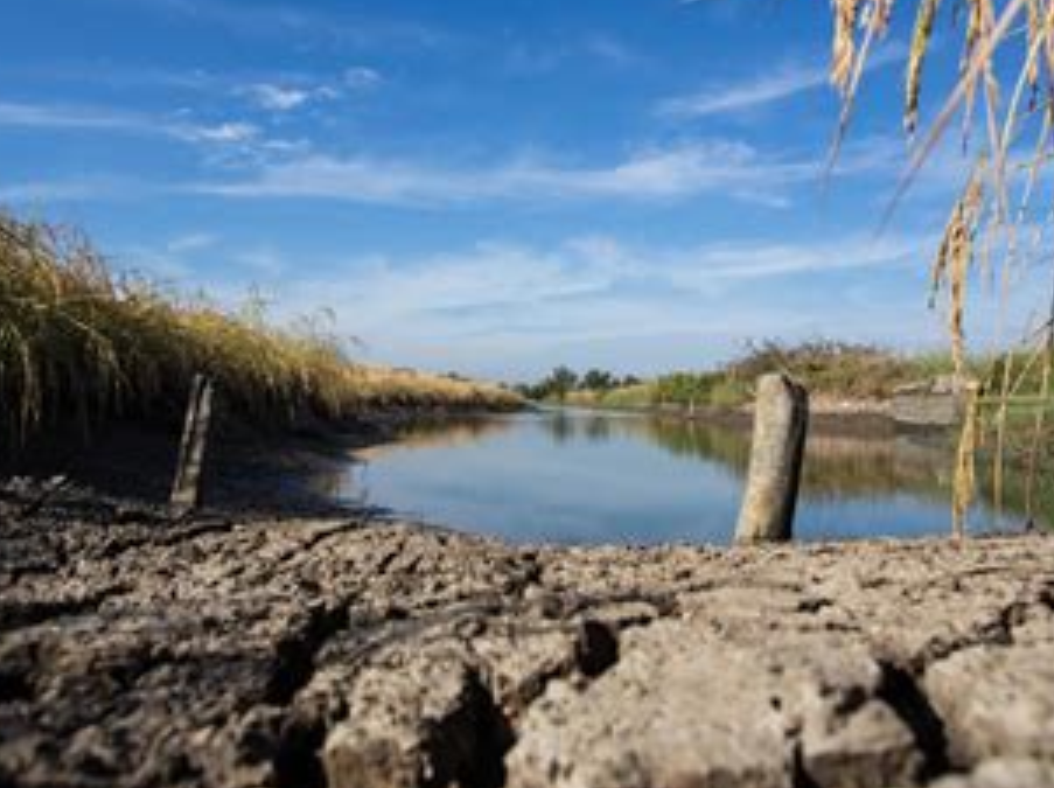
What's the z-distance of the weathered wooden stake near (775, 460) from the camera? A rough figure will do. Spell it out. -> two hundred twenty-seven centimetres
